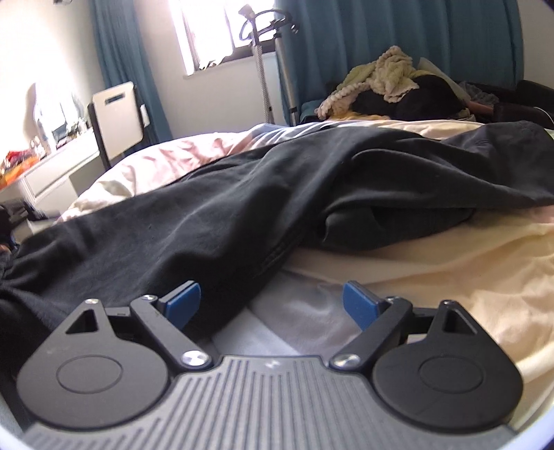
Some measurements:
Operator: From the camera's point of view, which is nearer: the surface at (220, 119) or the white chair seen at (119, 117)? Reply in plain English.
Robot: The white chair seen at (119, 117), it seems.
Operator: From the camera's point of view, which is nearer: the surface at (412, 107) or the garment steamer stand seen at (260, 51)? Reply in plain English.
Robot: The surface at (412, 107), it seems.
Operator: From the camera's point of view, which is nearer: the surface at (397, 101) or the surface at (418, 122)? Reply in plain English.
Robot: The surface at (418, 122), it seems.
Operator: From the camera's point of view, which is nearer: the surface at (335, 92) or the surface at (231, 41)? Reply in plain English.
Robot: The surface at (335, 92), it seems.
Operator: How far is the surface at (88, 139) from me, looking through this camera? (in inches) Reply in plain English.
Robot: I'd estimate 43.6 in.
